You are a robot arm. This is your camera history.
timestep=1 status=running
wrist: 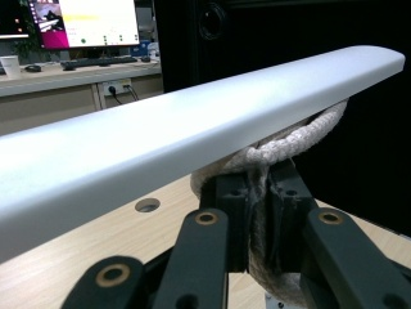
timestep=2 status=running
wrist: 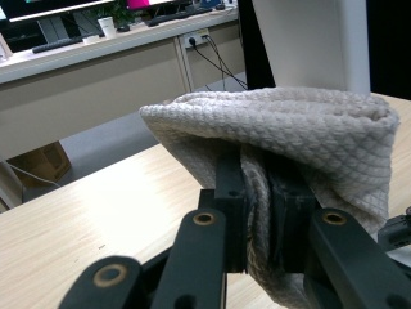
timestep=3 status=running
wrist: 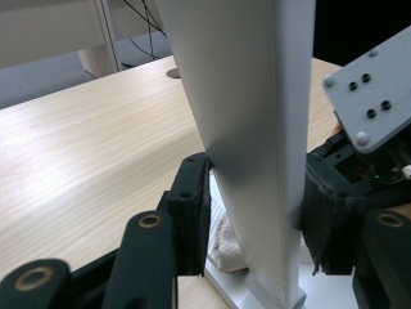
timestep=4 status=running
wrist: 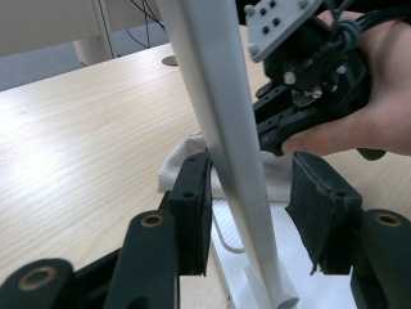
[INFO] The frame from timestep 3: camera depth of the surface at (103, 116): 42 cm
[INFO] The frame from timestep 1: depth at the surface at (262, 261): 8 cm
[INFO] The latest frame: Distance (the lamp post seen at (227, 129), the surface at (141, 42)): 230 cm
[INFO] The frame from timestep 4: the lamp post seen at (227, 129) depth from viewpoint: 7 cm
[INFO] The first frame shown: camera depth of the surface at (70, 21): 177 cm
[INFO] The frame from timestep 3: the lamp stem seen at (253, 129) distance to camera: 7 cm
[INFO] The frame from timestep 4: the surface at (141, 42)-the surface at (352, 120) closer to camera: the surface at (352, 120)
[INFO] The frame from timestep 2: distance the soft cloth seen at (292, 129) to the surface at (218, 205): 3 cm
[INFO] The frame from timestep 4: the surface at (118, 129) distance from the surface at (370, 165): 30 cm
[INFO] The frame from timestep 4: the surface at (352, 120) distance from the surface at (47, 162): 30 cm
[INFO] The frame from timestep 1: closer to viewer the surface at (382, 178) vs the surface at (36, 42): the surface at (382, 178)
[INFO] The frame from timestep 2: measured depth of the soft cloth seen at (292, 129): 8 cm
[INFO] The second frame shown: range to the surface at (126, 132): 236 cm
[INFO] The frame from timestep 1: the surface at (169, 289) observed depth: 5 cm
